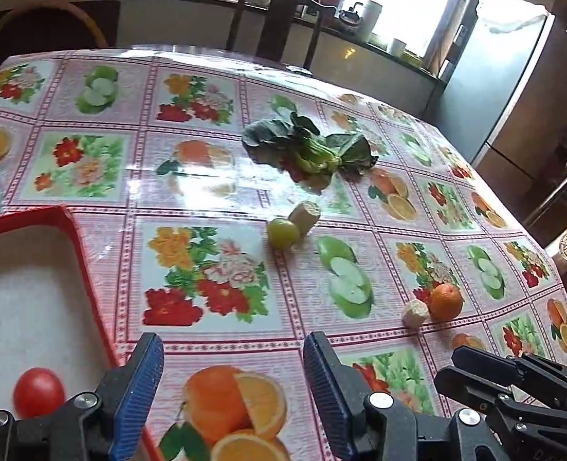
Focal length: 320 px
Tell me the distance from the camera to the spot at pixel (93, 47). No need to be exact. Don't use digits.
One hundred thirteen centimetres

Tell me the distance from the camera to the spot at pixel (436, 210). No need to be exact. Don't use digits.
Forty-three centimetres

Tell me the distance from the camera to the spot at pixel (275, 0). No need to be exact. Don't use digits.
One hundred thirteen centimetres

